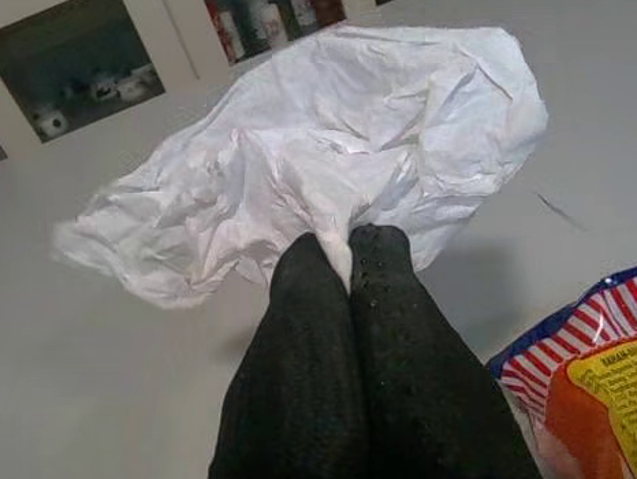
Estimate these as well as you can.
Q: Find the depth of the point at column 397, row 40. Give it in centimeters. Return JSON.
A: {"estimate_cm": 12.3}
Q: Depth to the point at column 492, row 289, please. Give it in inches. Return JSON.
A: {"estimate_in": 8.2}
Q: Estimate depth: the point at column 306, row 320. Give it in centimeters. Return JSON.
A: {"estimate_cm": 6.9}
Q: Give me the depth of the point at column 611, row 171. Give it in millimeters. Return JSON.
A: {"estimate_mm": 240}
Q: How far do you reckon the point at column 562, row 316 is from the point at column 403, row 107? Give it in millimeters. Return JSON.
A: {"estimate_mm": 82}
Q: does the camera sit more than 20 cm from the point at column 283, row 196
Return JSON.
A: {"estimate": false}
